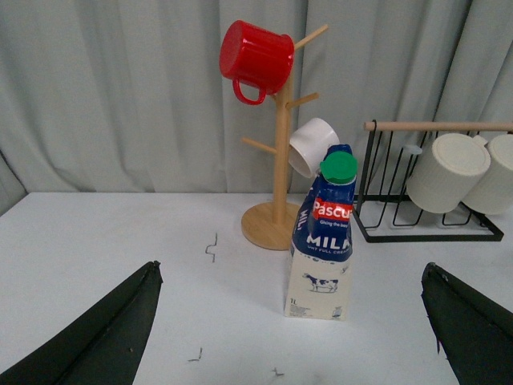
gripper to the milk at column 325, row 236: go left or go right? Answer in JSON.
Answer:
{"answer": "right"}
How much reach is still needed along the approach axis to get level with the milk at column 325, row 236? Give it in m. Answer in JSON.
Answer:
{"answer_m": 0.164}
